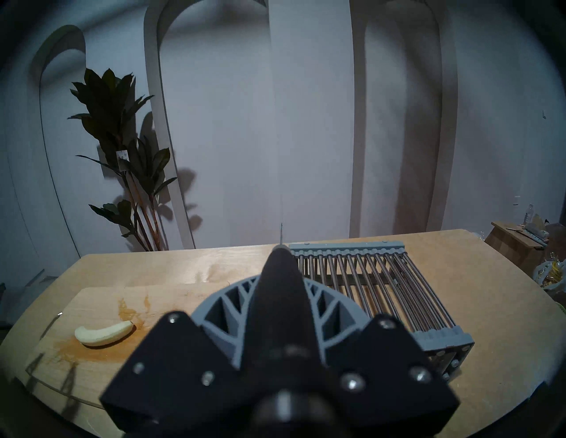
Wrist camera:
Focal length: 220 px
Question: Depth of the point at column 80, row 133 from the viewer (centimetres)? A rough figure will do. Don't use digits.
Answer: One hundred forty-four centimetres

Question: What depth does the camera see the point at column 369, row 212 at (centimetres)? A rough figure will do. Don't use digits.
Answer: One hundred seventy-eight centimetres

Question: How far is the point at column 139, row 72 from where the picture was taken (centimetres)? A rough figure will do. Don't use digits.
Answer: One hundred seventeen centimetres

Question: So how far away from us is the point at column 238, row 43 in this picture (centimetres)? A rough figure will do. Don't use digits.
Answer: One hundred twenty-nine centimetres

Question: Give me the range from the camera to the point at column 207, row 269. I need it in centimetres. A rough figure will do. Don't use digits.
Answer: Fifty centimetres

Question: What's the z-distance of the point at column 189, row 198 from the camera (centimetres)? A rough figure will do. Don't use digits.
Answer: One hundred seventy centimetres

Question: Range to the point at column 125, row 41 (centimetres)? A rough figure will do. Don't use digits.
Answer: One hundred eight centimetres

